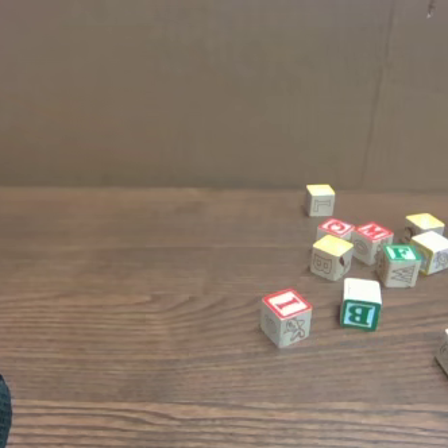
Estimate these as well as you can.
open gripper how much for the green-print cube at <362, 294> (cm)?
3.0 cm
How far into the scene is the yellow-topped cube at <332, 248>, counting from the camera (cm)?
41.8 cm
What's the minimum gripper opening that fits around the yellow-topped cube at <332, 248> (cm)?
3.7 cm
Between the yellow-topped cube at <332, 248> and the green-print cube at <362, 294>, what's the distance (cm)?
7.1 cm
